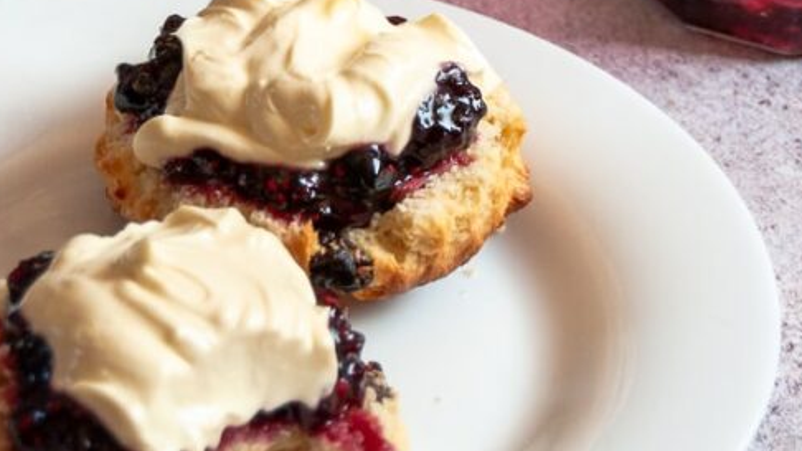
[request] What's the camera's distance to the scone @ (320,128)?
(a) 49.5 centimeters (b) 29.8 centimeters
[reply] (a)
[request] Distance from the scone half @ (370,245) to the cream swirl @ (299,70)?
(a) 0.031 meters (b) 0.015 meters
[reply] (a)
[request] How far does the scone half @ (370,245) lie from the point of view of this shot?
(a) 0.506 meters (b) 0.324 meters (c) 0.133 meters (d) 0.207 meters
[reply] (a)
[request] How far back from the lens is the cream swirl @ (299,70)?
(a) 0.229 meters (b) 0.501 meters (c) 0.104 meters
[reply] (b)
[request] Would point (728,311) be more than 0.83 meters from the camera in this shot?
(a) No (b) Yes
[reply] (a)
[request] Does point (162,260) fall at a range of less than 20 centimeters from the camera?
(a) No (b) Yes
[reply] (a)
